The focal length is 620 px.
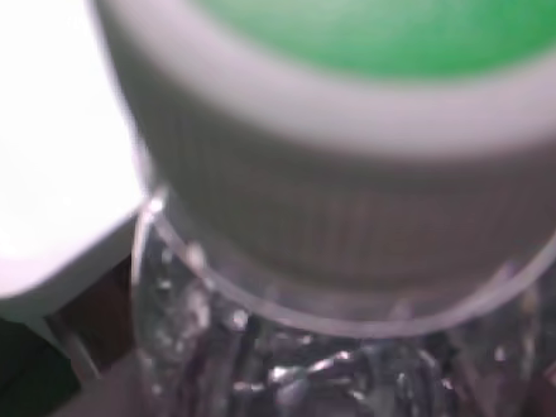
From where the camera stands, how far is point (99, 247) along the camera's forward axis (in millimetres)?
215

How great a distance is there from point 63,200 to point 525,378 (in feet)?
0.574

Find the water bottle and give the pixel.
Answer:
(326, 380)

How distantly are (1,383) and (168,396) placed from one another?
1.691ft

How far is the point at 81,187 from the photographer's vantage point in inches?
8.72

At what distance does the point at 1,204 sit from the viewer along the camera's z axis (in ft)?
0.721

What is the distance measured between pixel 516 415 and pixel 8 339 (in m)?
0.510

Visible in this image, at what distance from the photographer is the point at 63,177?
223mm

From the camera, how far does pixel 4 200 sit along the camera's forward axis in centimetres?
22.0

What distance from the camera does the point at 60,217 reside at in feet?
0.713

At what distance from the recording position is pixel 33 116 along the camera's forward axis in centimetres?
23.4

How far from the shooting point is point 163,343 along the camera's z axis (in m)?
0.092

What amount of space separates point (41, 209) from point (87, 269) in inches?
1.04

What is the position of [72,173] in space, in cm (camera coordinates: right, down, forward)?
(-7.2, -1.3, 22.4)

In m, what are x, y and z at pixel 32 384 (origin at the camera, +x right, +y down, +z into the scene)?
(-0.199, 0.142, 0.537)
